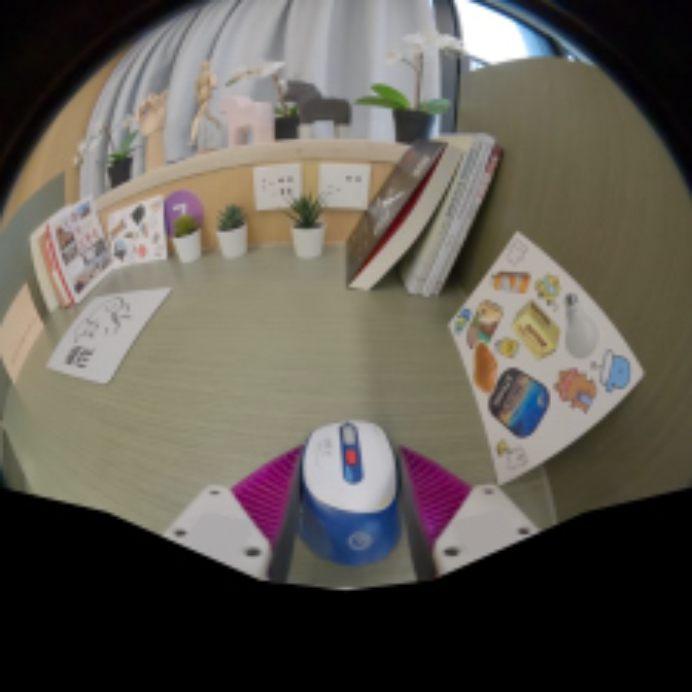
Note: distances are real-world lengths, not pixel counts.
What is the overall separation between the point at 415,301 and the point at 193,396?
0.301 metres

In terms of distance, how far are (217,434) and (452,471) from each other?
0.652 ft

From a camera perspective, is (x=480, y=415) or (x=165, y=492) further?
(x=480, y=415)

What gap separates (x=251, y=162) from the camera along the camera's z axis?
38.1 centimetres

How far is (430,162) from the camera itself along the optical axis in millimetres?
254

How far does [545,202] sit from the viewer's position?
0.581 ft

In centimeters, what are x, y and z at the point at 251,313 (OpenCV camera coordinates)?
(-12.1, -4.0, 33.0)

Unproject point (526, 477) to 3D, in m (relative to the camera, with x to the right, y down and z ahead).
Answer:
(0.160, 0.117, 0.177)

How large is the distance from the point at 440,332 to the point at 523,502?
0.219 meters

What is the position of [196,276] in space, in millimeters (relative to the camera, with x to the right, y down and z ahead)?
(-261, -119, 407)

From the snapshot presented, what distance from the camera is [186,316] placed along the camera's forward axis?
1.062 feet

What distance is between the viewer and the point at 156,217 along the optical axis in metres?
0.421

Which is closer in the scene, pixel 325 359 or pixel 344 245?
pixel 325 359

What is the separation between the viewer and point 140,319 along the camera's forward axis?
1.035 ft

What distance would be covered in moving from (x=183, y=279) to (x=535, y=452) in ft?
1.750

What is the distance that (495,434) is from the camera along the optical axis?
0.203 meters

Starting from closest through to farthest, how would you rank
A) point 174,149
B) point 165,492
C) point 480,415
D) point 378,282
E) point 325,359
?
point 165,492 < point 480,415 < point 325,359 < point 378,282 < point 174,149

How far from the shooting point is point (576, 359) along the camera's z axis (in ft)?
0.479

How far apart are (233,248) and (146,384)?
30.2cm

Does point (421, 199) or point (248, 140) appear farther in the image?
point (248, 140)

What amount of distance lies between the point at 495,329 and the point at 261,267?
365 mm

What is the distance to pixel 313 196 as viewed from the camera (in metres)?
0.431

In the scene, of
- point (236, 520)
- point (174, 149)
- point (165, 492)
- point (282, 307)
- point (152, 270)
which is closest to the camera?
point (236, 520)
